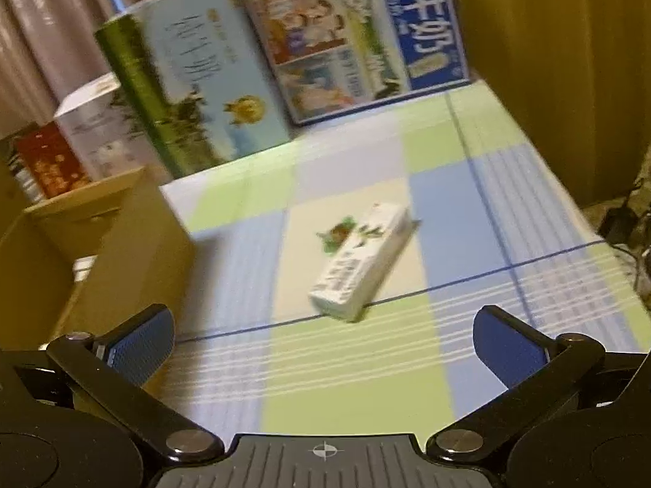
[request] If the two vertical halves of the frame changed places, would the part of the open cardboard box at (122,240) be found to the left of the centre line?
[reply] No
[request] Reading the photo left to right like a line of English text, do you come to the open cardboard box at (122,240) before or after the photo's centre?
[reply] Before
